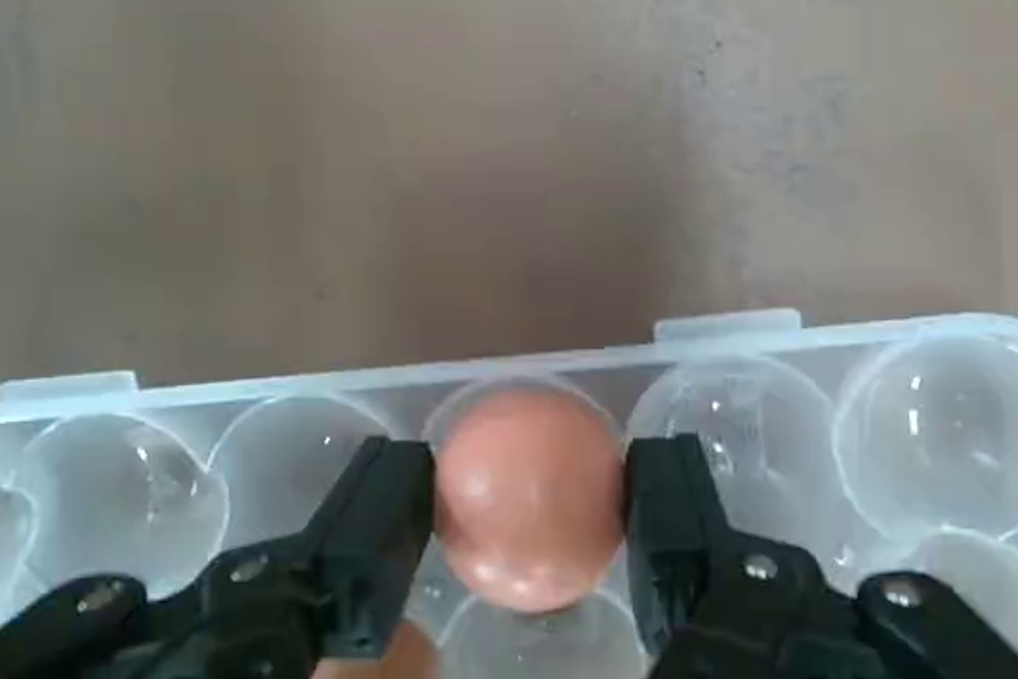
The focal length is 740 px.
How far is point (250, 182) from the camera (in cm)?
18.7
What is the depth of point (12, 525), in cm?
18.2
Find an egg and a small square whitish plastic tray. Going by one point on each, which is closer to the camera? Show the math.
Egg: pixel (529, 485), depth ≈ 12.6 cm
Small square whitish plastic tray: pixel (957, 447), depth ≈ 17.3 cm
Compare the depths: 12.6 < 17.3
Closer to the camera: egg
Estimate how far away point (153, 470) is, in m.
0.187
